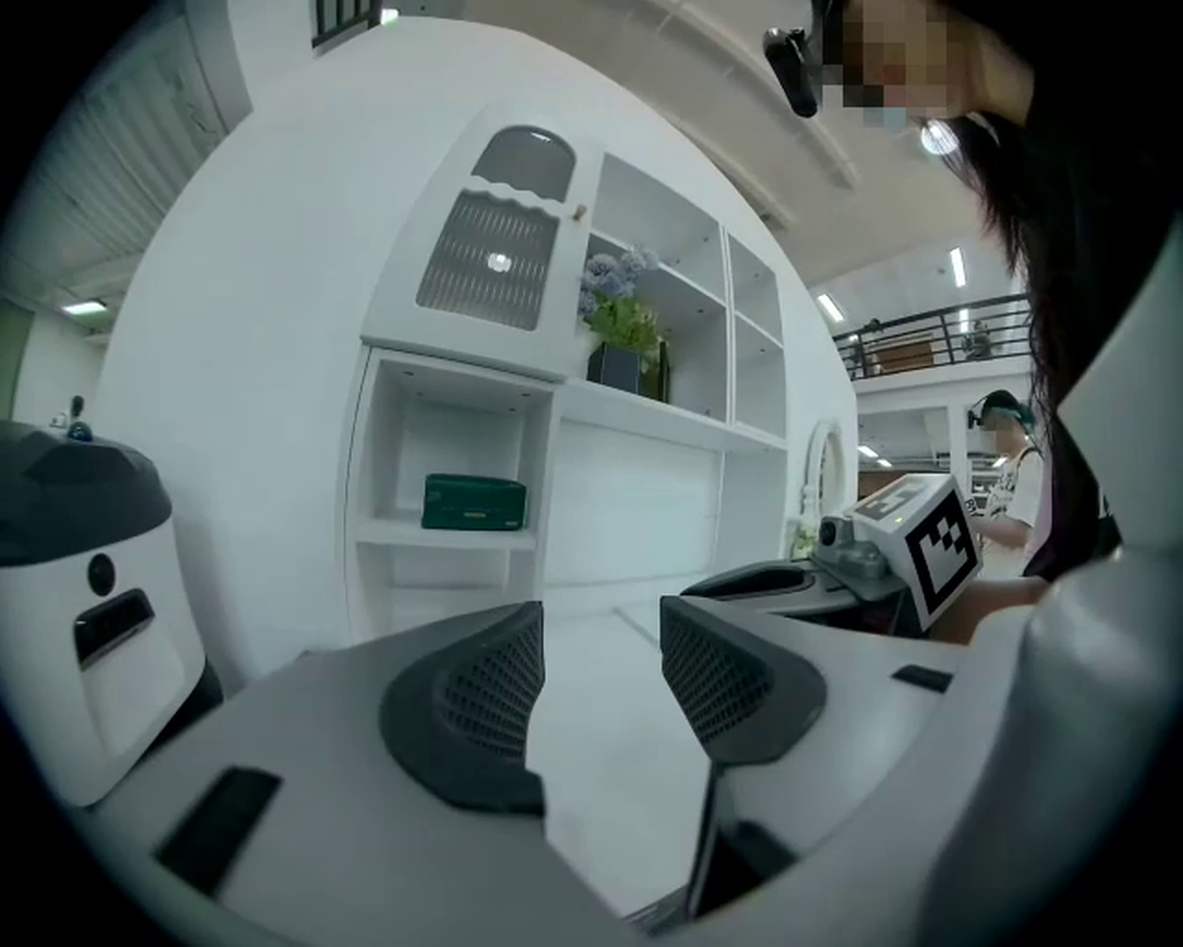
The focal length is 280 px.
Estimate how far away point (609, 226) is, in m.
0.715
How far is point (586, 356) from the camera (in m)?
0.626
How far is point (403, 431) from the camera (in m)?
0.525
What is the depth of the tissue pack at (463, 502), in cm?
43.4
